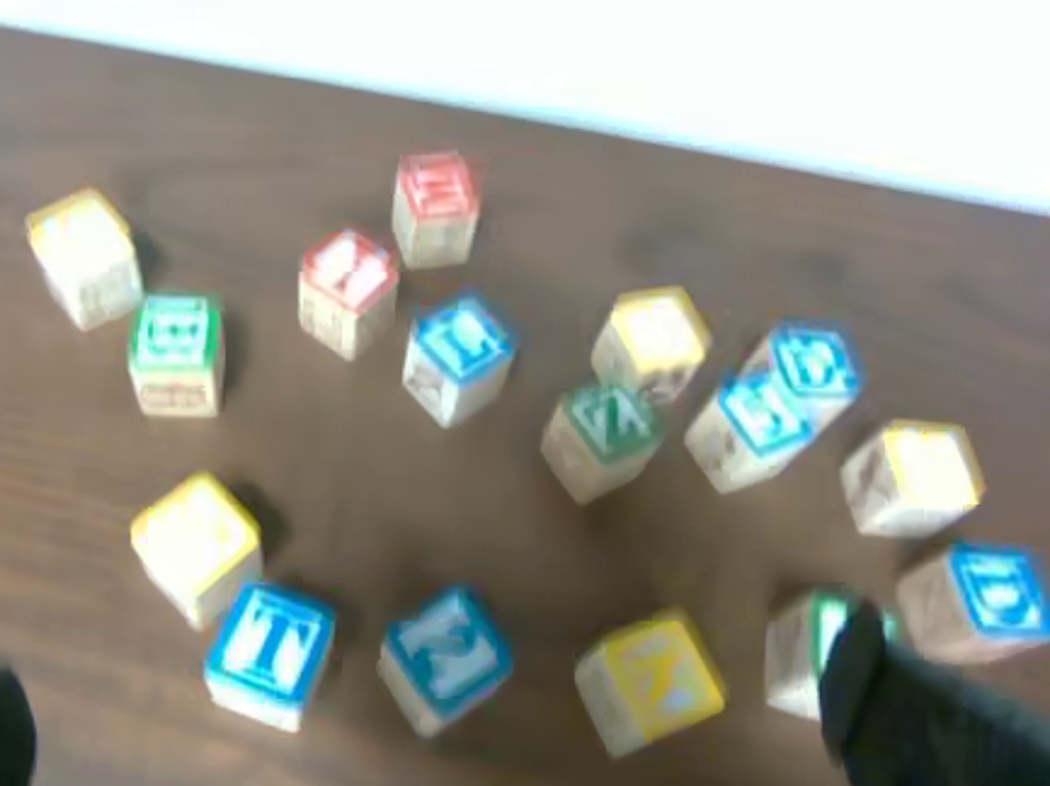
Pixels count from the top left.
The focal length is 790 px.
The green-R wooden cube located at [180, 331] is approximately 33 mm in width.
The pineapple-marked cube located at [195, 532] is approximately 34 mm in width.
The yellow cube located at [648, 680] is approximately 40 mm in width.
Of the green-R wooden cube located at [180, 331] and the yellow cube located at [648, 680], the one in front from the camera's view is the yellow cube.
